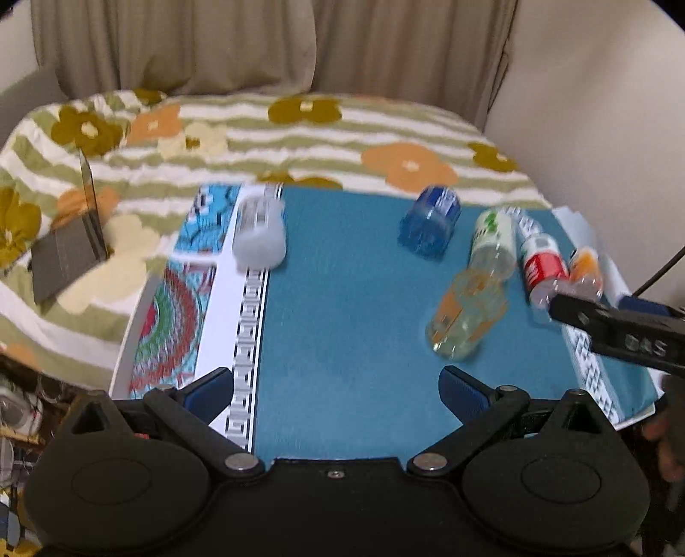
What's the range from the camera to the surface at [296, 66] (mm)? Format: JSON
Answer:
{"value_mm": 1013}
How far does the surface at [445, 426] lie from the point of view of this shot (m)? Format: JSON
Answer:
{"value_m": 0.273}
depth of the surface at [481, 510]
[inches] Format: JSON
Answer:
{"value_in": 1.7}
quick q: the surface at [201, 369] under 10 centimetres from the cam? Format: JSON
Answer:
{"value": false}
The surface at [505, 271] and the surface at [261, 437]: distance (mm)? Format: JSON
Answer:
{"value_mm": 332}
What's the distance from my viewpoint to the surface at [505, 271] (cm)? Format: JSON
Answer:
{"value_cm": 35.7}
